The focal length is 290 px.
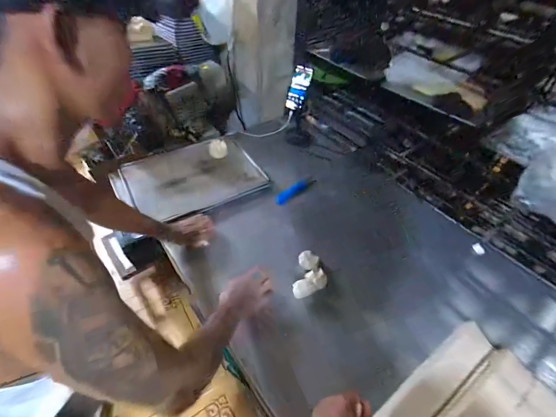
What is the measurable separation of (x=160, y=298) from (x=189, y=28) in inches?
51.99

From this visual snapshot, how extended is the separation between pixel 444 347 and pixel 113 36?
36.28 inches

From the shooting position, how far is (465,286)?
792 millimetres

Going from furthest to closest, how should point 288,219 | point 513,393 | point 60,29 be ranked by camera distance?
1. point 288,219
2. point 513,393
3. point 60,29

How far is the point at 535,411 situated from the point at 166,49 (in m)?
1.625

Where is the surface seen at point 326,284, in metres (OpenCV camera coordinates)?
(0.127, 0.203, 0.771)

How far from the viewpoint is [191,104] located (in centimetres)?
115.8

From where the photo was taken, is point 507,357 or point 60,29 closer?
point 60,29

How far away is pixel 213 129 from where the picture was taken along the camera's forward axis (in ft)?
4.062

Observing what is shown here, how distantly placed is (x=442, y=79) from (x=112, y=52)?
88.6cm

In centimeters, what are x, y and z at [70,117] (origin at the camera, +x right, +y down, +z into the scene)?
(-23.9, -10.5, 33.4)

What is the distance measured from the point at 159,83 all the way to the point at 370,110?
0.844m

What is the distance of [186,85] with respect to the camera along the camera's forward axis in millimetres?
1130

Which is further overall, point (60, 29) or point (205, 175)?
point (205, 175)

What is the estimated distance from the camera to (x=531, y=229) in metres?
0.948

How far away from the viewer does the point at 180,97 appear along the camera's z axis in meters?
1.135

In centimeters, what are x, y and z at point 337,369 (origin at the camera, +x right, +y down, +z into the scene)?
(15.1, 40.5, 73.1)

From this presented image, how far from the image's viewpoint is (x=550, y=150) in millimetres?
685

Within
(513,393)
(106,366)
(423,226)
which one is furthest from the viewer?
(423,226)

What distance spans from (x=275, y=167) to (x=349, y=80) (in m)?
0.471

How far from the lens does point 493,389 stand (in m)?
0.601

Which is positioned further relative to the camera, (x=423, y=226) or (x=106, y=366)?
(x=423, y=226)

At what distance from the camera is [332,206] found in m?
1.021
